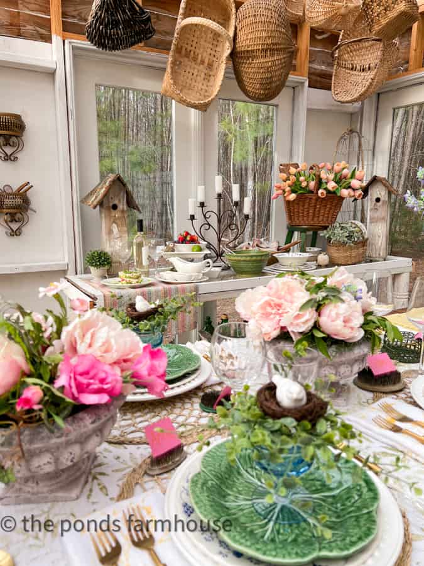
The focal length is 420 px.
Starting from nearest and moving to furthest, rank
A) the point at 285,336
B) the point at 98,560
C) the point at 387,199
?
the point at 98,560, the point at 285,336, the point at 387,199

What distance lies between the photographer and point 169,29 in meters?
2.08

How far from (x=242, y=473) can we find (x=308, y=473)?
0.29 ft

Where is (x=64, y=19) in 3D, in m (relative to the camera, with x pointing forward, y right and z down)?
(1.84, -0.64, -1.14)

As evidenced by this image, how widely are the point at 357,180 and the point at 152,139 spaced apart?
3.49ft

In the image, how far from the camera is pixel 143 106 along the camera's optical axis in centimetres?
213

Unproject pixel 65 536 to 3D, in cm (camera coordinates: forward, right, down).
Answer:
(48, -17, 29)

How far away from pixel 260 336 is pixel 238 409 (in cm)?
29

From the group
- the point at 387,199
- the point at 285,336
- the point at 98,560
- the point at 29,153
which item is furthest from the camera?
the point at 387,199

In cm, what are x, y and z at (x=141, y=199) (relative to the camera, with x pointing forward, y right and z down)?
(221, -37, -43)

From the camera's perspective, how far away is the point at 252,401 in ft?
1.66

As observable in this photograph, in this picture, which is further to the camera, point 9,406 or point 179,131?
point 179,131

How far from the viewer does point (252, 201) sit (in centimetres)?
254

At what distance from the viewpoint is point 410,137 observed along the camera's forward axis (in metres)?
2.59

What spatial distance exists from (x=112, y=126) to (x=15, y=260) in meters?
0.79

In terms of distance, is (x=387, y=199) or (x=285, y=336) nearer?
(x=285, y=336)

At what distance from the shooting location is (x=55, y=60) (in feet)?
6.01

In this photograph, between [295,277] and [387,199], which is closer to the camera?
[295,277]

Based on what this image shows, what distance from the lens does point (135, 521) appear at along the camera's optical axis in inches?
19.7

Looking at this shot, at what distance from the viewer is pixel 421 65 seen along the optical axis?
2447mm

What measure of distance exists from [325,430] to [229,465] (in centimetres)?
18

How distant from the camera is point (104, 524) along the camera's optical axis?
0.50 m

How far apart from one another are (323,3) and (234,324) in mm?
1834
